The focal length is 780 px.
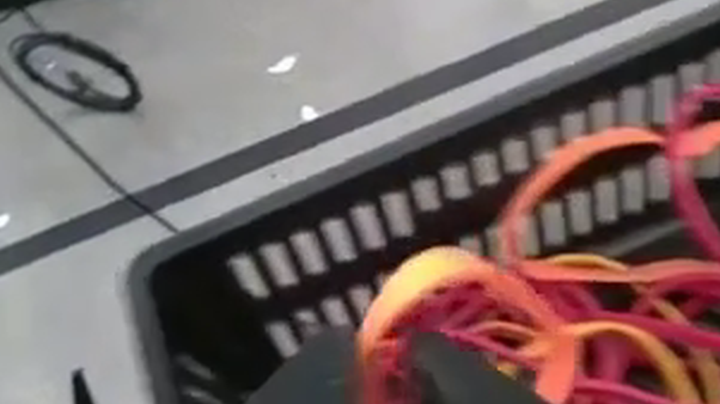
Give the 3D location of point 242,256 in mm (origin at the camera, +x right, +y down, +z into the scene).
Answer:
(-25, 12, 164)

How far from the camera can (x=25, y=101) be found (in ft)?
6.25

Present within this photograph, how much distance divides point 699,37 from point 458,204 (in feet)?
0.20

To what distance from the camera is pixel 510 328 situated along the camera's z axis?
170 millimetres

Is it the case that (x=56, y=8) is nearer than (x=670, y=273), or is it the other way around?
(x=670, y=273)

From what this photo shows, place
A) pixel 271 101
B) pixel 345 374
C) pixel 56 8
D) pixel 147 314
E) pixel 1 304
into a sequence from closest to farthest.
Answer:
1. pixel 345 374
2. pixel 147 314
3. pixel 1 304
4. pixel 271 101
5. pixel 56 8

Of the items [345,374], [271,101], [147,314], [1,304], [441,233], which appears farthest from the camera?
[271,101]

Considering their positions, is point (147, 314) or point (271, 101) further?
point (271, 101)

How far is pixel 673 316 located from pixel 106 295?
1.46 metres

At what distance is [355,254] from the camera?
6.78 inches

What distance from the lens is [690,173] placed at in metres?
0.18

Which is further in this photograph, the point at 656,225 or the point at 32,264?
the point at 32,264

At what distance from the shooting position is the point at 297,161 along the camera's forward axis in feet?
5.34

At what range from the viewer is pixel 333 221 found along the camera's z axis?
0.17m

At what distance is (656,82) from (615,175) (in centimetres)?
2.2

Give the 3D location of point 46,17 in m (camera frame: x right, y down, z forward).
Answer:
(-0.883, -0.517, 2.143)

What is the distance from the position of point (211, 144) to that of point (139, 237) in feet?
0.88

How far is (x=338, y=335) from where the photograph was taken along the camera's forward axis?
0.332ft

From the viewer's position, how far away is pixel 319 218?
16.3 cm

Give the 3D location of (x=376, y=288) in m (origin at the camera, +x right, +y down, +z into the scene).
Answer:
(0.004, 0.020, 0.179)

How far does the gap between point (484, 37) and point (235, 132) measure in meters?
0.59

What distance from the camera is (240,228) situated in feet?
0.52
